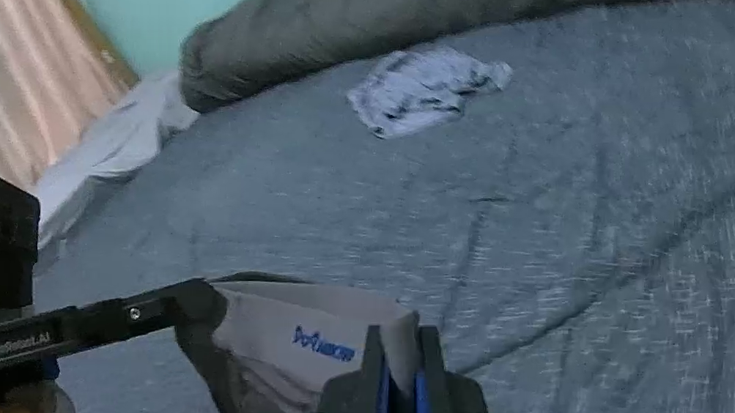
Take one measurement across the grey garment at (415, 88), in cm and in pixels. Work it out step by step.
Physical size ≈ 23.0 cm
Edge pixels: (355, 111), (485, 62)
Size in the image = √((485 - 355)² + (111 - 62)²) = 139 px
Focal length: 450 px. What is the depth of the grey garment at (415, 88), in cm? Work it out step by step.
Depth = focal length × physical size / size in the image = 450 × 23.0 / 139 = 74.5 cm
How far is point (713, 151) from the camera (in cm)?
34.9
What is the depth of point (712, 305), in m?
0.256
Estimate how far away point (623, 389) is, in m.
0.251
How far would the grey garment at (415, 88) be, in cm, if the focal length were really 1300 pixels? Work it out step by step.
Depth = focal length × physical size / size in the image = 1300 × 23.0 / 139 = 215.1 cm
